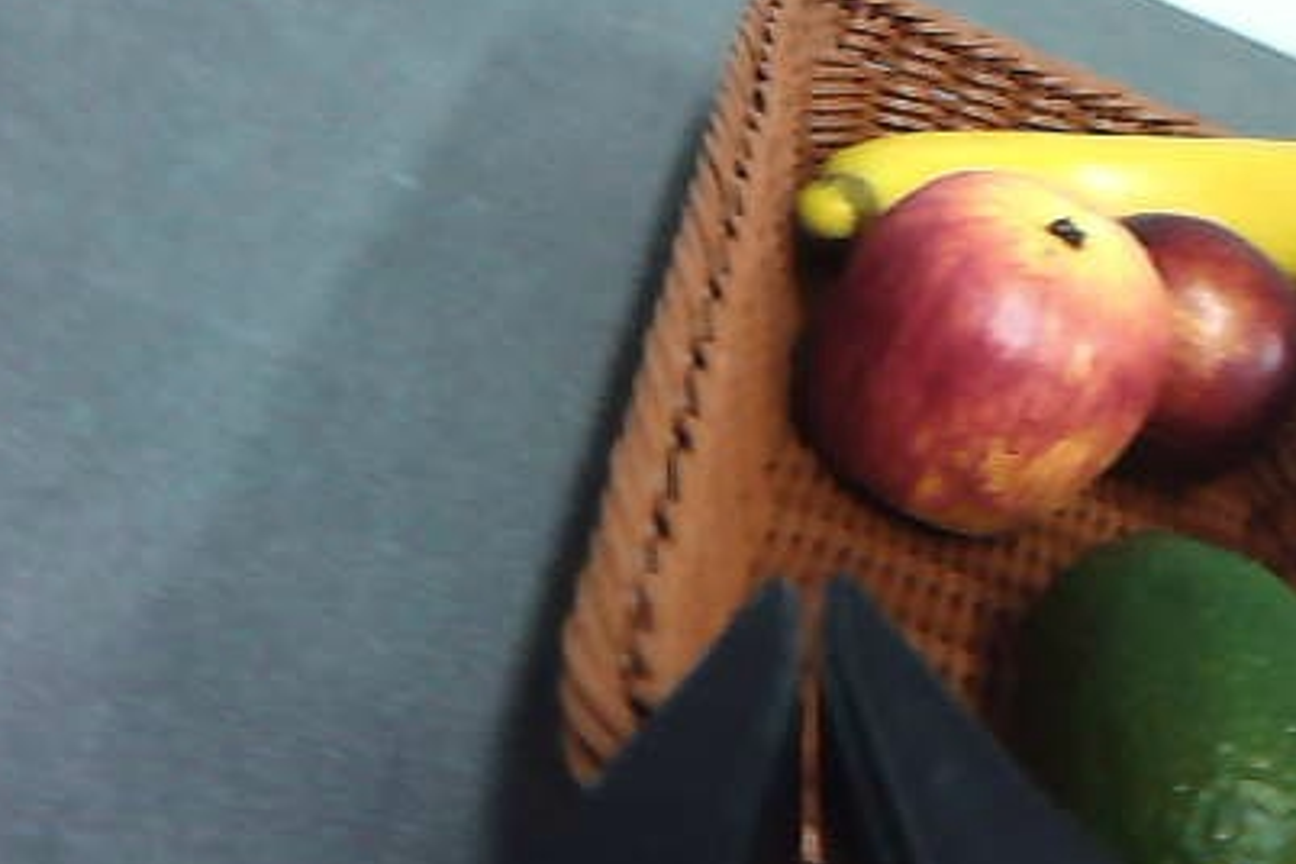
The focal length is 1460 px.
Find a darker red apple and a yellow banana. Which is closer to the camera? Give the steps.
Darker red apple: pixel (1223, 336), depth ≈ 32.6 cm
Yellow banana: pixel (1204, 204), depth ≈ 37.0 cm
Depths: 32.6 < 37.0
Closer to the camera: darker red apple
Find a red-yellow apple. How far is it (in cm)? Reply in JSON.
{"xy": [984, 349], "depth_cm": 27.6}
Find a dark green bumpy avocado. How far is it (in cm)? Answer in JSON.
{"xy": [1191, 746], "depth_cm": 22.5}
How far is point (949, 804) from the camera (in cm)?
8.5
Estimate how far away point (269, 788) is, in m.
0.22
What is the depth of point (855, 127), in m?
0.40
